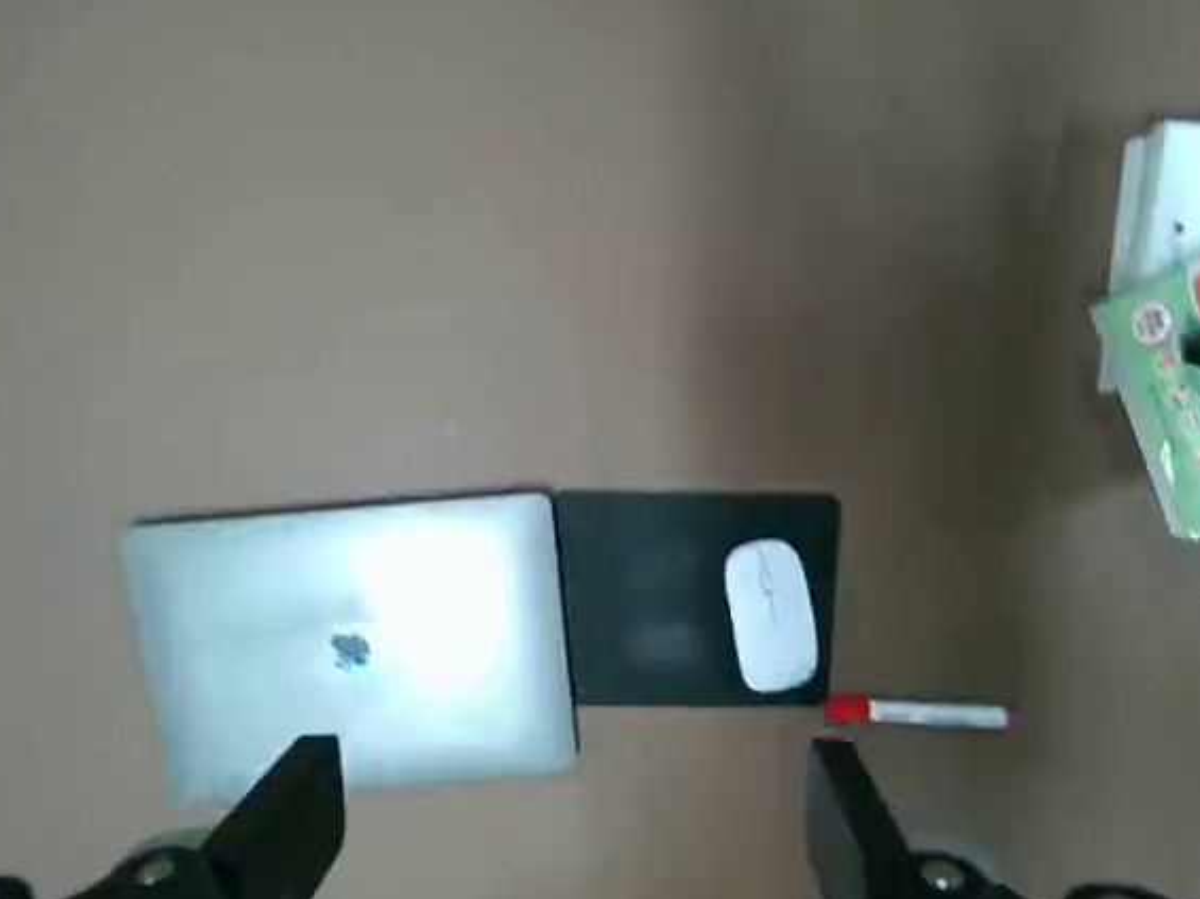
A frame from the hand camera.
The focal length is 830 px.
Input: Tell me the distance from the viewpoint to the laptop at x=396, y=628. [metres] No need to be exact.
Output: The depth is 0.59 metres.
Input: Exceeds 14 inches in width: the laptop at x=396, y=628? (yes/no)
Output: no
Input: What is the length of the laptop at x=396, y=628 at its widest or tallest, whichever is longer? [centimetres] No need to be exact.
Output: Around 31 centimetres long.
